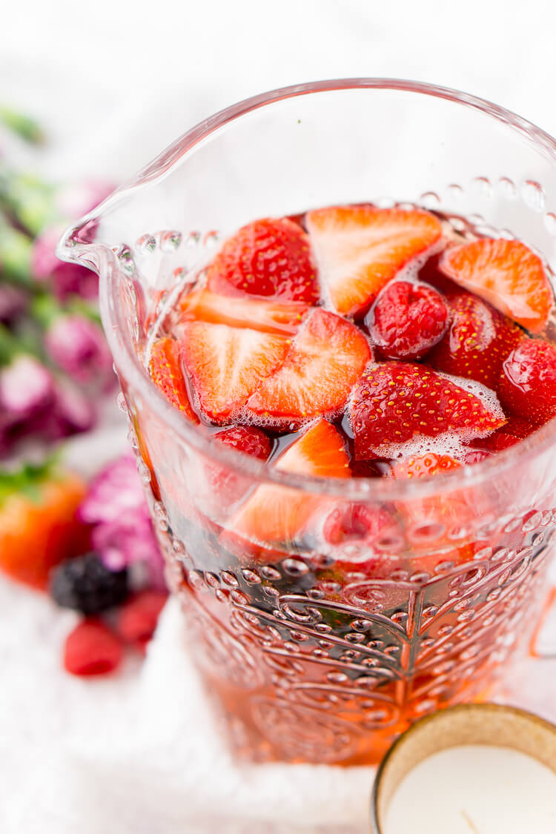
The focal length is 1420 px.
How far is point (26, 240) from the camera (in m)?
0.509
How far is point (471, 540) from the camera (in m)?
0.292
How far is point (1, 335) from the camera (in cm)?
49.1
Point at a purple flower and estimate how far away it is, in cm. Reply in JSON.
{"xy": [122, 520], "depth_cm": 42.8}
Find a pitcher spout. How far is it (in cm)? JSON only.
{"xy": [81, 245], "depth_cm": 32.5}
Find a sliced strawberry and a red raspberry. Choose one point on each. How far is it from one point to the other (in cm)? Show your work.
Sliced strawberry: pixel (414, 408), depth ≈ 31.1 cm
Red raspberry: pixel (408, 319), depth ≈ 33.2 cm
Gap across the image ≈ 2.1 cm
Depth gap = 33.2 − 31.1 = 2.1 cm
Distance = √(gap across the image² + depth gap²) = √(2.1² + 2.1²) = 3.0 cm
